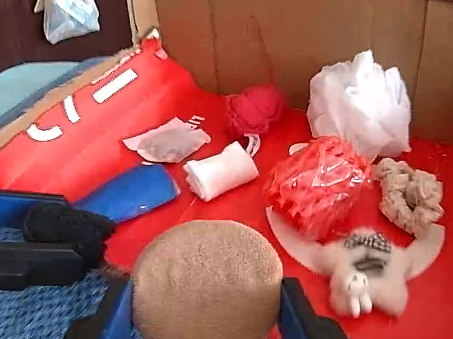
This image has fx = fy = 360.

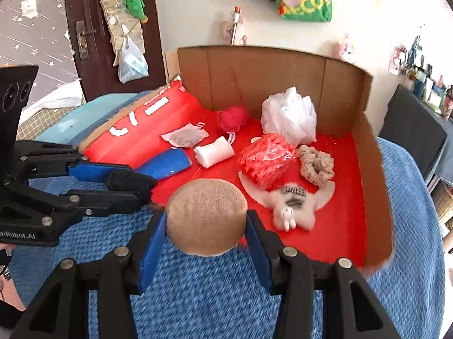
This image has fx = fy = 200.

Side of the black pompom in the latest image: left.
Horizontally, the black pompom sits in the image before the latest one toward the left.
